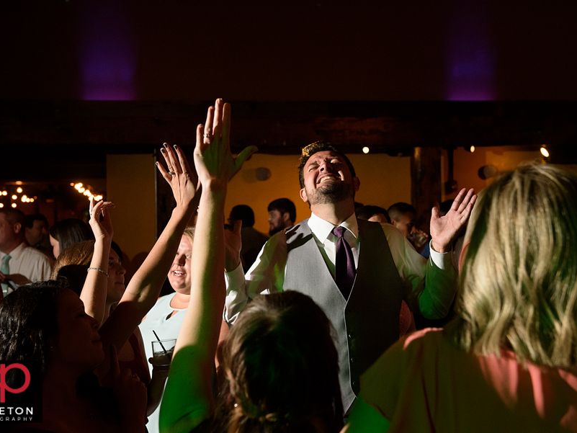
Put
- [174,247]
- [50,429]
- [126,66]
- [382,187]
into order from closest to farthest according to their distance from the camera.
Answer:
[50,429] → [174,247] → [126,66] → [382,187]

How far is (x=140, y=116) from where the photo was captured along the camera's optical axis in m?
4.45

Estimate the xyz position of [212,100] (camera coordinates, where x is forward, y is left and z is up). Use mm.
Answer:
(4463, 729, 1107)

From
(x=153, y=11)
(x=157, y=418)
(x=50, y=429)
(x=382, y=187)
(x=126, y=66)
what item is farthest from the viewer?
(x=382, y=187)

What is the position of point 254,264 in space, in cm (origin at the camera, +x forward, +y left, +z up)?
(173, 13, -18)

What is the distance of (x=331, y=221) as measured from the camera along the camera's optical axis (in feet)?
5.79

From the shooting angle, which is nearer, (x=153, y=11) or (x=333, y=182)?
(x=333, y=182)

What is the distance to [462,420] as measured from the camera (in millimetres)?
634

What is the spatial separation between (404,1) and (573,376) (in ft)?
9.98

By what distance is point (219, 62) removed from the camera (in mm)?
3868

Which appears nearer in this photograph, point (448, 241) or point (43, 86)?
point (448, 241)

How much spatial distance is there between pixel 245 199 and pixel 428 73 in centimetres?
302

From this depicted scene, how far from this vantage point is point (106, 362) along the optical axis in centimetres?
125

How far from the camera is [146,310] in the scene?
1.23 meters

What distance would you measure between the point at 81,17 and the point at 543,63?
3659 millimetres

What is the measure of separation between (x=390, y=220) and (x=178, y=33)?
222 centimetres

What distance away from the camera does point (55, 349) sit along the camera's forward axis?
1.04 metres

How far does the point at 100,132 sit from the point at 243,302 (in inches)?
126

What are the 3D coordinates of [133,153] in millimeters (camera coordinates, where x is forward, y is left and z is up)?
(5933, 1966, 795)

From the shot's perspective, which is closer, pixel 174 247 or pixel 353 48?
pixel 174 247

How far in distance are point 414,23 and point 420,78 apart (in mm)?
763

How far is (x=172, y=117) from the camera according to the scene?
425cm

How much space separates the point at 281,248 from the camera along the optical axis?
1767mm
